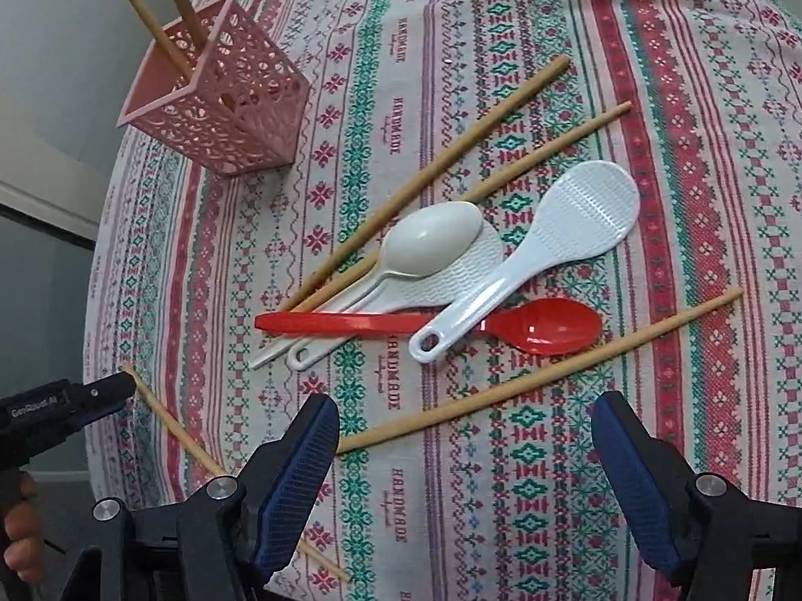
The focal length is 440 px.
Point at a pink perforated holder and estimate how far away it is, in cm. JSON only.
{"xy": [237, 118], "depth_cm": 21.0}
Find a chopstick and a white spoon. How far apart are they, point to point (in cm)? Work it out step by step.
Chopstick: at (415, 423), depth ≈ 21.0 cm
White spoon: at (438, 233), depth ≈ 21.7 cm
Offset in the image plane ≈ 9.5 cm
Depth offset = 21.7 - 21.0 = 0.7 cm
Total distance = √(offset in the image plane² + depth offset²) = √(9.5² + 0.7²) = 9.5 cm
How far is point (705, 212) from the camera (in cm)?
19.9
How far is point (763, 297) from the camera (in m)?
0.184
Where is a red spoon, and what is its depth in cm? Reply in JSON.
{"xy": [557, 326], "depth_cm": 20.2}
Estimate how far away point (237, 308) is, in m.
0.254
